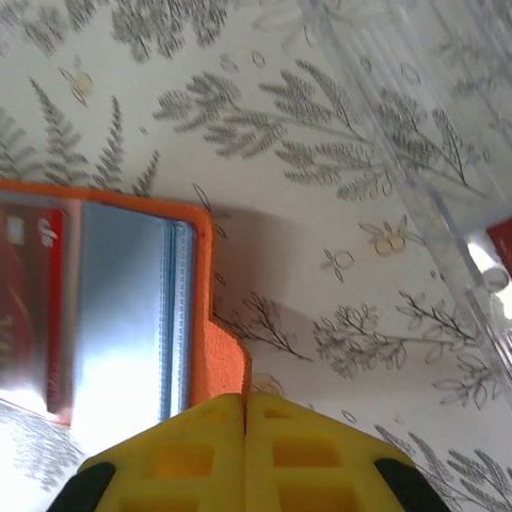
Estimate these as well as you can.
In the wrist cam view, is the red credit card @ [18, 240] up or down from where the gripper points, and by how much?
0.5 cm up
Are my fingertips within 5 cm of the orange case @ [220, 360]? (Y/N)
Y
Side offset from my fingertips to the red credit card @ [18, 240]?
9.1 cm to the left
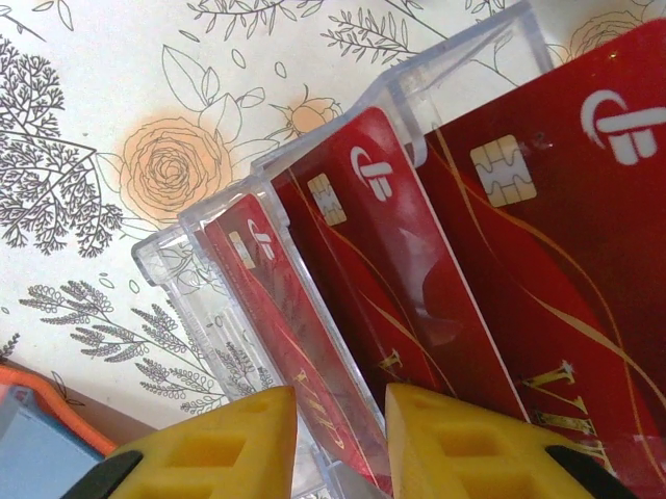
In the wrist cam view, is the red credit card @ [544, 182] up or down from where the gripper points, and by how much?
5.6 cm up
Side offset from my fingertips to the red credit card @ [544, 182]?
2.9 cm to the right
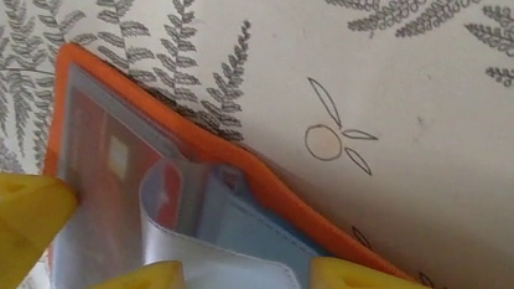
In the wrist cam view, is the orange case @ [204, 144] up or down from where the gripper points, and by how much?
1.0 cm up
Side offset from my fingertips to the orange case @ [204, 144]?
1.0 cm to the left
